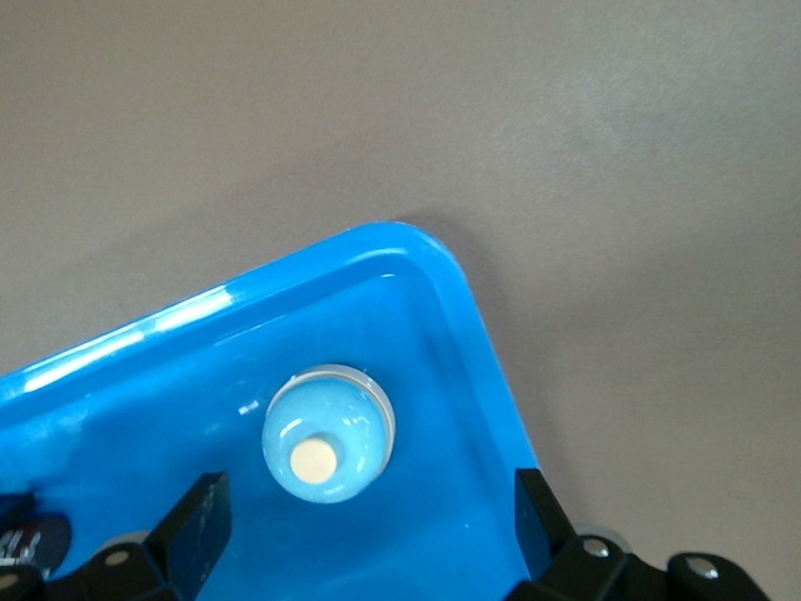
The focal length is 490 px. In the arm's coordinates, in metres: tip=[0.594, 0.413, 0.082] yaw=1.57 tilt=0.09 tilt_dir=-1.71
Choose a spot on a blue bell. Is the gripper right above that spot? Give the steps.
Blue bell: at (322, 432)
Where the gripper would land: (392, 409)
Error right in the image ≈ -0.028 m
Error up in the image ≈ -0.001 m
Image right, in the arm's axes = (cos(yaw), sin(yaw)) = (cos(1.57), sin(1.57)) = (0.001, 1.000)
Image up, in the arm's axes = (-sin(yaw), cos(yaw)) = (-1.000, 0.001)
Move = error right × image right + error up × image up = -0.028 × (0.001, 1.000) + (-0.001) × (-1.000, 0.001) = (0.001, -0.028) m
Target = tip + move = (0.594, 0.413) + (0.001, -0.028) = (0.595, 0.385) m
Distance to move = √(0.001² + (-0.028)²) = 0.028 m
Lined up (within 0.02 m)? 0.028 ≥ 0.02, so no
